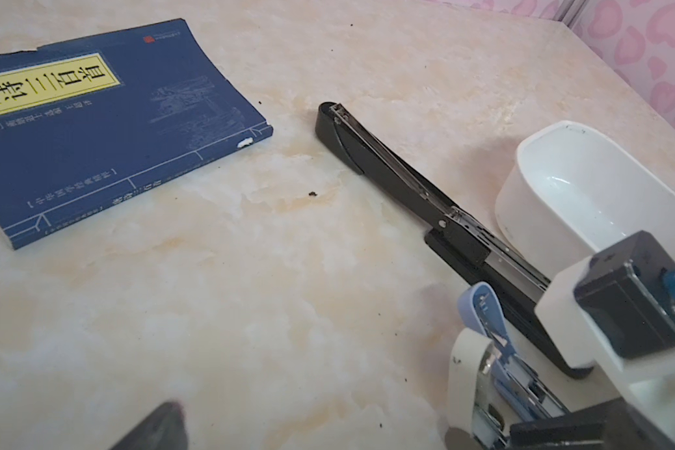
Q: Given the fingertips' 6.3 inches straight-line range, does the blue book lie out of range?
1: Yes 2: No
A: 1
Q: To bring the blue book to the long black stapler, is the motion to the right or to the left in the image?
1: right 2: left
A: 1
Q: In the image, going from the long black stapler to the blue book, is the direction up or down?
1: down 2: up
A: 2
